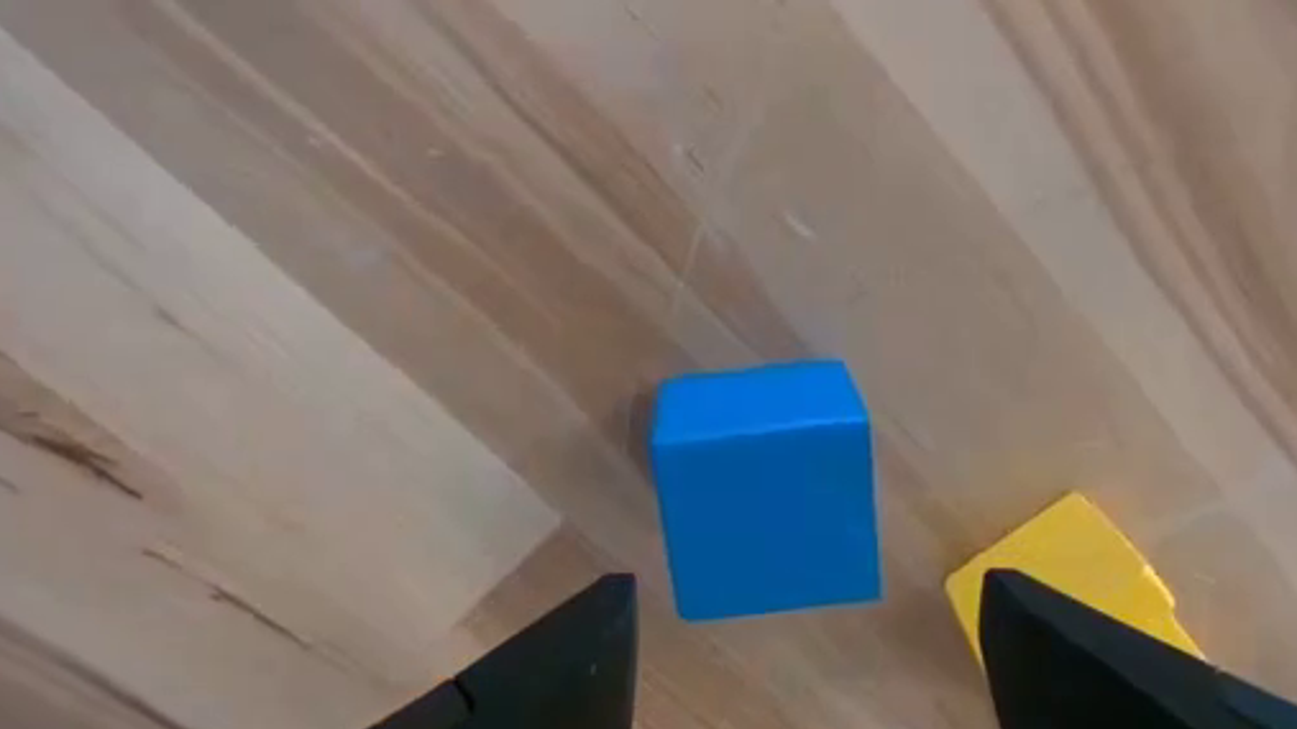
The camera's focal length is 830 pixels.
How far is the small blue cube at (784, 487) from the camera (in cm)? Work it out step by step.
Actual size ~ 3.0 cm
Edges: (657, 501), (873, 478)
Size in pixels = sqrt((873 - 657)**2 + (501 - 478)**2) = 217 px
Depth = focal length * actual size / size in pixels = 830 * 3.0 / 217 = 11.5 cm
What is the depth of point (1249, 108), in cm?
12.7
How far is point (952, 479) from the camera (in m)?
0.15
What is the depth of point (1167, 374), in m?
0.14
